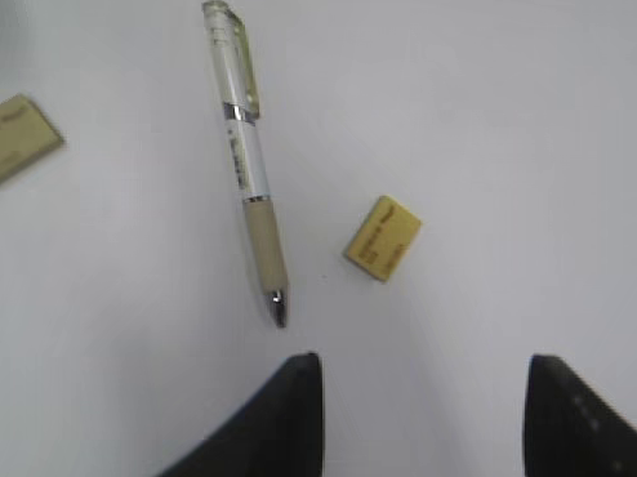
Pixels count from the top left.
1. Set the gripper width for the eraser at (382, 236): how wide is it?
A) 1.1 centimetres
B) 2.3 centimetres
B) 2.3 centimetres
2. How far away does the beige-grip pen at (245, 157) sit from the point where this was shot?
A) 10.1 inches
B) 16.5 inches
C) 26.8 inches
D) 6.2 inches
A) 10.1 inches
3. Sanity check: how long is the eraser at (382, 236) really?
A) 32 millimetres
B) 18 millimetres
A) 32 millimetres
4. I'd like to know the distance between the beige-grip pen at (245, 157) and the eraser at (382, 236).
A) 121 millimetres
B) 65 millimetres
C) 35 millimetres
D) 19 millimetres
B) 65 millimetres
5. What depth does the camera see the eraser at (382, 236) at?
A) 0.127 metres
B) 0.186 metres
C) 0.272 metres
C) 0.272 metres
